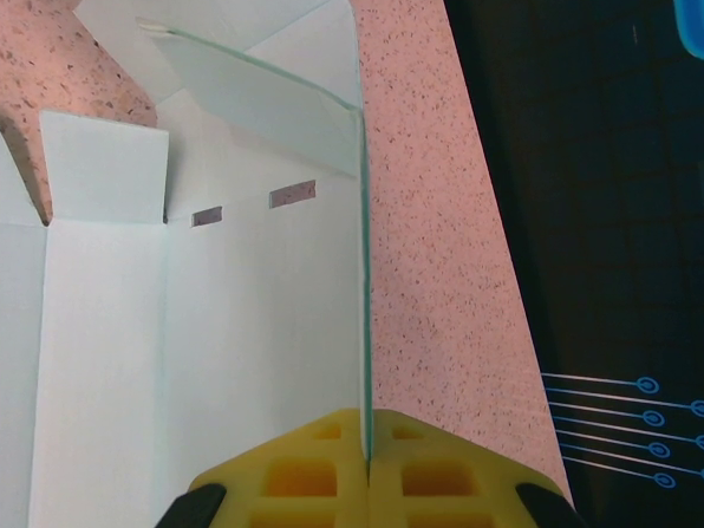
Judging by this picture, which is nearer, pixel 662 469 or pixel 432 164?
pixel 432 164

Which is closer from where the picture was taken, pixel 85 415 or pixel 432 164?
pixel 85 415

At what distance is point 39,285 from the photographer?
159 millimetres

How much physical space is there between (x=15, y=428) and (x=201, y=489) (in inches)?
4.94

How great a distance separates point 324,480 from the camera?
0.236ft

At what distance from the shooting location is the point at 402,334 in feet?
0.993

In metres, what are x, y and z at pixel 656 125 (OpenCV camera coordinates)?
(0.216, -0.098, 0.320)

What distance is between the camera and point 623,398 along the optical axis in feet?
1.405

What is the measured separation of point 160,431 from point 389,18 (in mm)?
280

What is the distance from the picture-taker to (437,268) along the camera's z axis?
33.4cm

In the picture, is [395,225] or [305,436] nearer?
[305,436]

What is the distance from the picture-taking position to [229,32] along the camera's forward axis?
13.3 cm

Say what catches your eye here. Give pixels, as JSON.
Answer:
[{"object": "box", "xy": [219, 327]}]

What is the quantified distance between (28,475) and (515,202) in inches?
15.06

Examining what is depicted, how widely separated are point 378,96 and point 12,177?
0.207 meters

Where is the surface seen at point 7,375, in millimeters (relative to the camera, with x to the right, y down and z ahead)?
(-111, 36, 150)

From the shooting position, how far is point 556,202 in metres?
0.388

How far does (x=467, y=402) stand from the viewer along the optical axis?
13.91 inches
